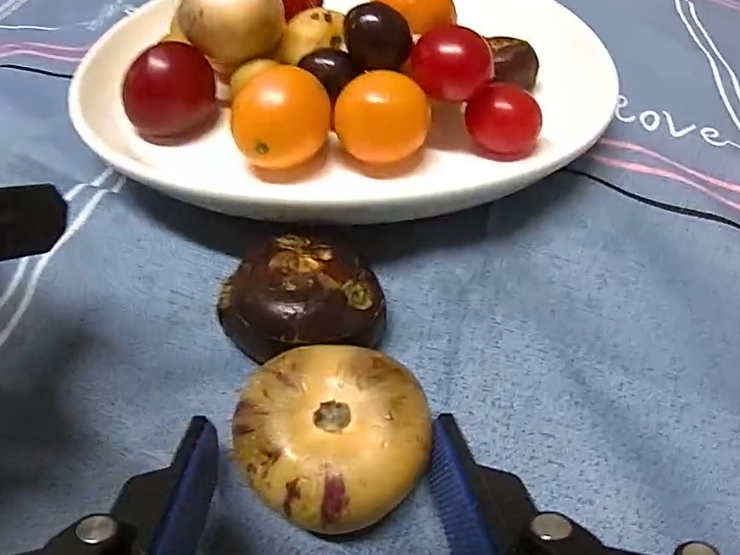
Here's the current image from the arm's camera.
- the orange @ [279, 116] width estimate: 3.7 centimetres
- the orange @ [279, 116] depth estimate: 17.4 centimetres
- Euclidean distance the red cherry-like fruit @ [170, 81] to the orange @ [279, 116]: 5.6 centimetres
